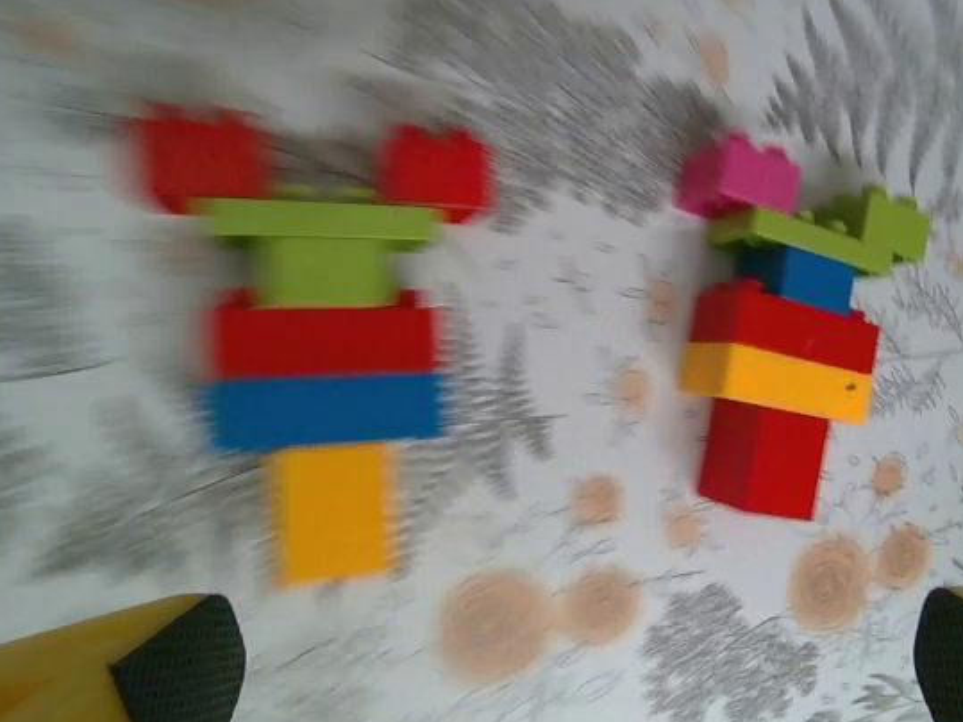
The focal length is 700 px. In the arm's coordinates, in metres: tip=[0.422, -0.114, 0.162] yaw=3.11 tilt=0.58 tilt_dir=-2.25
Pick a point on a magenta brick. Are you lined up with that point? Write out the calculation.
Magenta brick: at (729, 176)
Going straight down, the gripper lands at: (410, 475)
Error right in the image ≈ 0.105 m
Error up in the image ≈ 0.100 m
Image right, in the arm's axes = (cos(yaw), sin(yaw)) = (cos(3.11), sin(3.11)) = (-1.000, 0.032)
Image up, in the arm's axes = (-sin(yaw), cos(yaw)) = (-0.032, -1.000)
Move = error right × image right + error up × image up = 0.105 × (-1.000, 0.032) + 0.100 × (-0.032, -1.000) = (-0.108, -0.097) m
New position = tip + move = (0.422, -0.114) + (-0.108, -0.097) = (0.314, -0.211) m
Distance to move = √((-0.108)² + (-0.097)²) = 0.145 m
Lined up (within 0.02 m)? 0.145 ≥ 0.02, so no
